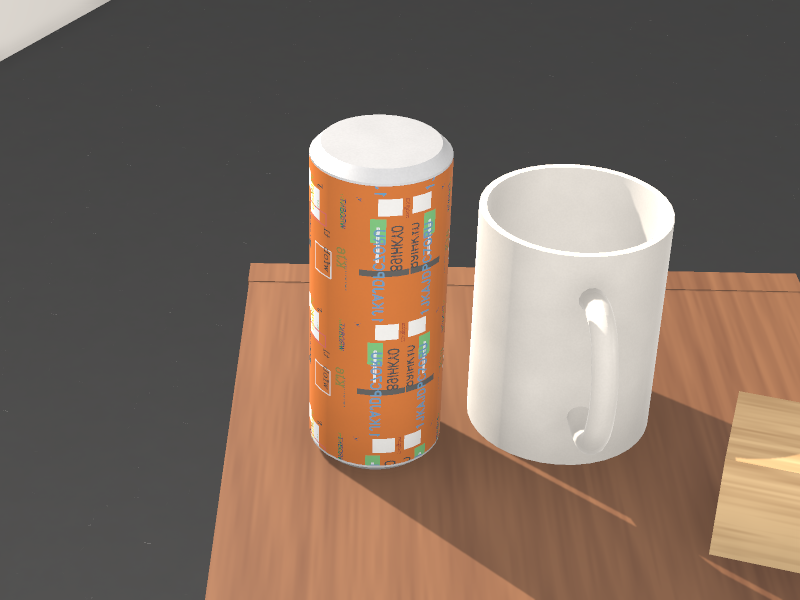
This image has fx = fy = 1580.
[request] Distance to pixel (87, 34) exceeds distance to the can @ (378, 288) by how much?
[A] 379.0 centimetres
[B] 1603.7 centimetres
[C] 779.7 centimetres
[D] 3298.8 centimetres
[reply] A
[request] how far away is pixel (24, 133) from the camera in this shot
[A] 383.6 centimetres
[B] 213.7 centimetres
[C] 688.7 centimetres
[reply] A
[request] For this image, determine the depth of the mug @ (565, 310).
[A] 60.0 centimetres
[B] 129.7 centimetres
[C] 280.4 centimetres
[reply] A
